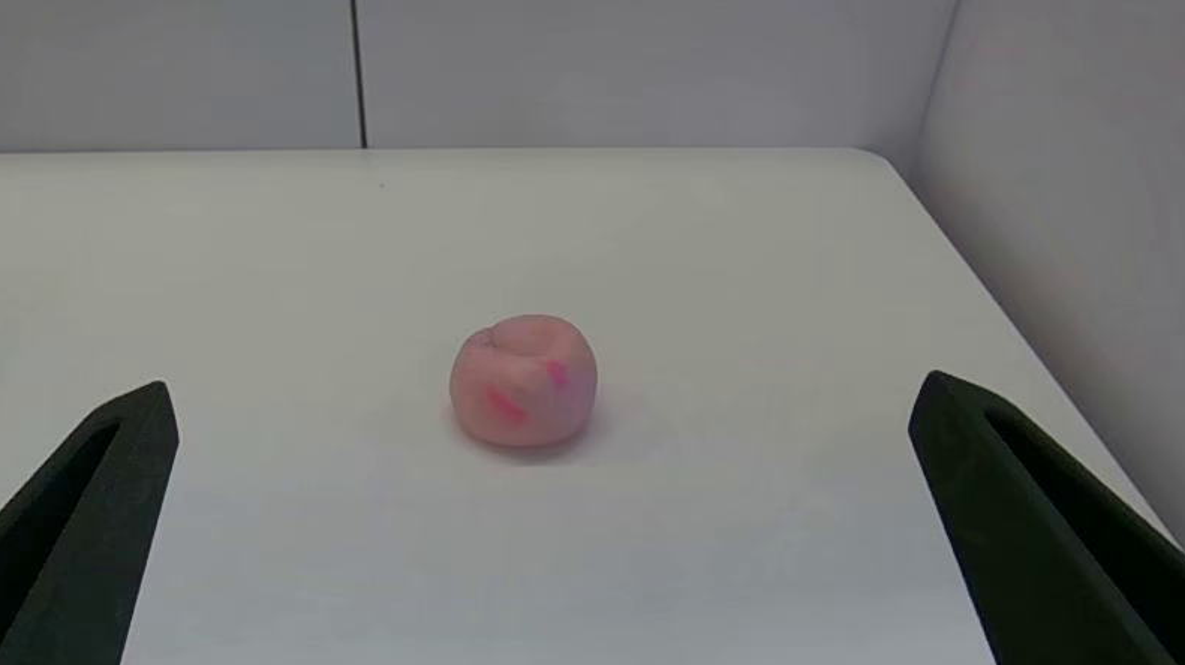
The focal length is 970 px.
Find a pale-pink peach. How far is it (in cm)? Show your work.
Location: (528, 363)
Edges: (450, 381), (595, 381)
Span in pixels = 595 - 450 = 145 px
Real span ~ 6.1 cm
Depth = focal length * real span / span in pixels = 970 * 6.1 / 145 = 40.8 cm
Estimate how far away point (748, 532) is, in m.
0.380
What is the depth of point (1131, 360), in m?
0.437
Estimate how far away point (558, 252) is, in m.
0.556
